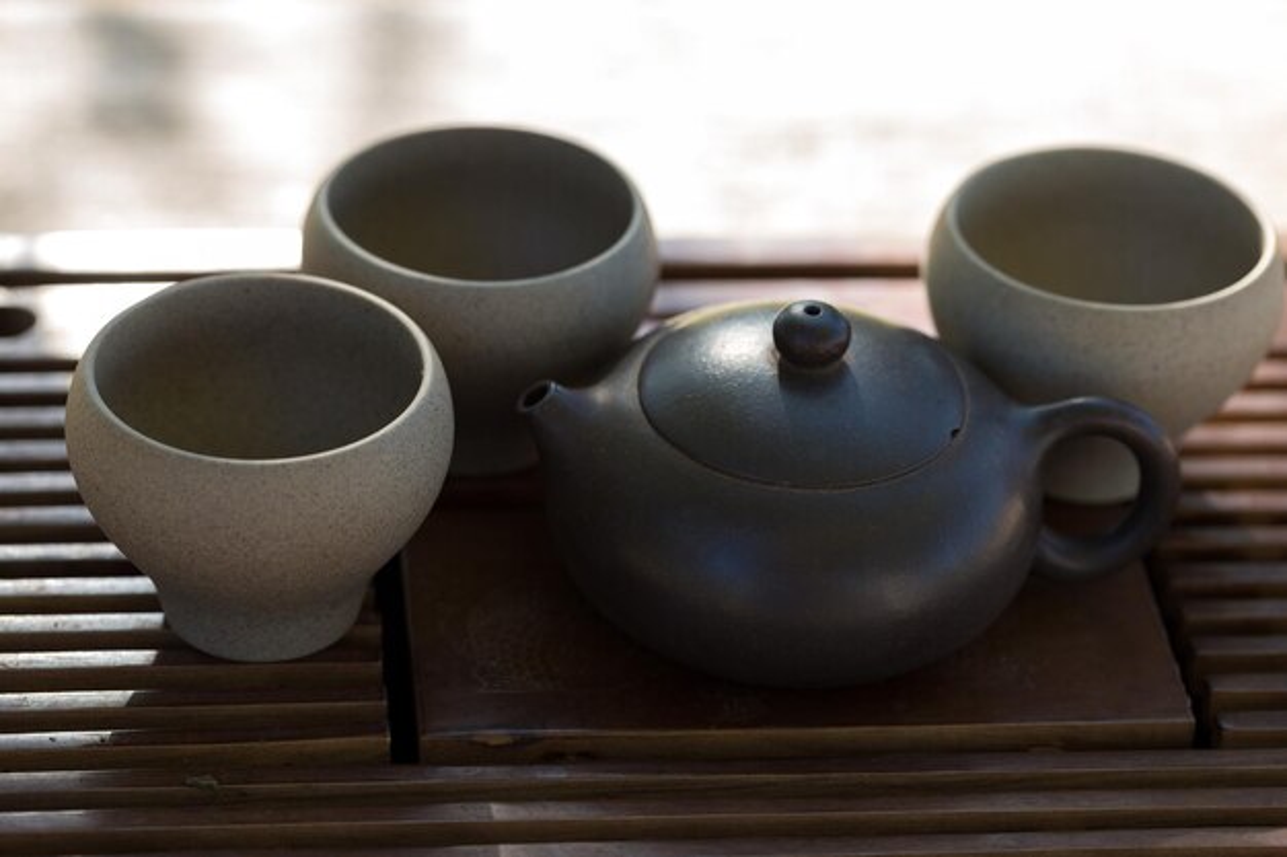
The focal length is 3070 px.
Need depth of the teapot lid from the camera.
1) 61 cm
2) 106 cm
1
Find the distance between the dark gray teapot at pixel (x=817, y=492) and the camera.
1) 60 cm
2) 39 cm
1
How far is the ceramic cup at pixel (x=260, y=451) from where the picture was taken?
1) 65 cm
2) 111 cm
1
Find the distance between the cup foot at pixel (x=260, y=627) and the camera.
1) 40 cm
2) 18 cm
3) 62 cm
4) 27 cm
3
When you look at this picture and think about how far things are from the camera, which would you say is nearer, the point at (x=1082, y=253) or the dark wood board?
1) the point at (x=1082, y=253)
2) the dark wood board
2
How far is the point at (x=1082, y=652) from where the picture was taken?
1) 64 cm
2) 43 cm
1
